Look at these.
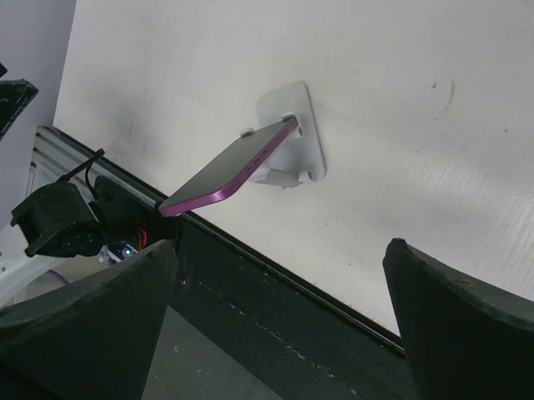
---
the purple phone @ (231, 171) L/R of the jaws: Left
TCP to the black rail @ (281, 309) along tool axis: 9 cm
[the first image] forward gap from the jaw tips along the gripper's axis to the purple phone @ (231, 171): 10 cm
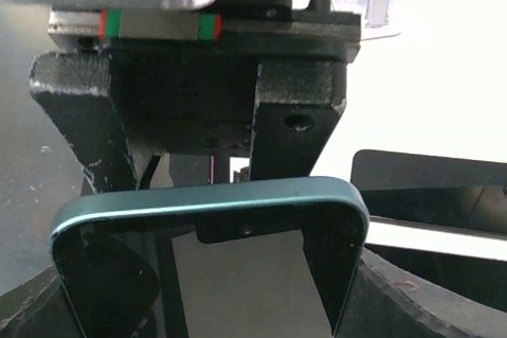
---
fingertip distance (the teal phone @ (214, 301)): 4 cm
